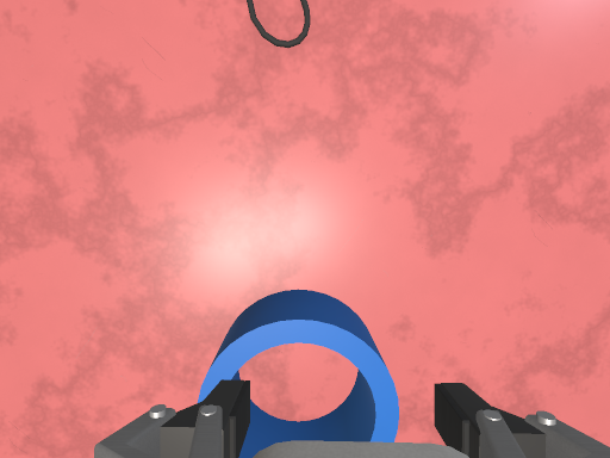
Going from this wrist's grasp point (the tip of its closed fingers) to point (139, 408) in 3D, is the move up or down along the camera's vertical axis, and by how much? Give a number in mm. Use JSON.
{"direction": "down", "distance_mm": 51}

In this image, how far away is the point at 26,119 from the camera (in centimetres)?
19.0

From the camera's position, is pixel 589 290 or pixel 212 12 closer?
pixel 212 12

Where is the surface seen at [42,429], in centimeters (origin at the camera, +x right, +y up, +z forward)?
(-16.8, -12.8, 21.1)

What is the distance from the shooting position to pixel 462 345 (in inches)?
8.27

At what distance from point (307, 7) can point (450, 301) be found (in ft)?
0.627

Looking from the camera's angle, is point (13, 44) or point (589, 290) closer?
point (13, 44)

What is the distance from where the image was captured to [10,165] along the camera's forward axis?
0.632ft

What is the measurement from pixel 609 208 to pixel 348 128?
6.57 inches

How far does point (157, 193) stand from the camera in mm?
196

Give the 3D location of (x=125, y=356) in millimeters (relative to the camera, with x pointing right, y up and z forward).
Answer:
(-112, -79, 207)

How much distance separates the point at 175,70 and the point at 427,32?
0.145m

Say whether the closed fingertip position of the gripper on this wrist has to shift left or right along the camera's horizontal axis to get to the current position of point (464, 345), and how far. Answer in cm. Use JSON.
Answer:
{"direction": "right", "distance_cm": 8.8}

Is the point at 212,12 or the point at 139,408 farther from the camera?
the point at 139,408

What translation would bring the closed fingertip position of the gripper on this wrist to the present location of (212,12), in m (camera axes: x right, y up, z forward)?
(-0.065, 0.184, 0.064)

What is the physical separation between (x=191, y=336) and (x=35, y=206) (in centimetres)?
12.0

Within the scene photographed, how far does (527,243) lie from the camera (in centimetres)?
20.3

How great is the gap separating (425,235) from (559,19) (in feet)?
0.470

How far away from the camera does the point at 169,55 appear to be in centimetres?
18.7

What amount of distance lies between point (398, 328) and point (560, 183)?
0.431ft

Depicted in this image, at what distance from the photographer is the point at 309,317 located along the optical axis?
15.9cm

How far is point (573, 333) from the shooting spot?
211 mm

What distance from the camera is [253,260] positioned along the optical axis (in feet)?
0.661

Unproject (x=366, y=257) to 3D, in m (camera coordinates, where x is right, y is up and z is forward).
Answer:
(0.038, -0.017, 0.203)

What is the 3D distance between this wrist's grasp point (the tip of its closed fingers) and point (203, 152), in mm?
149
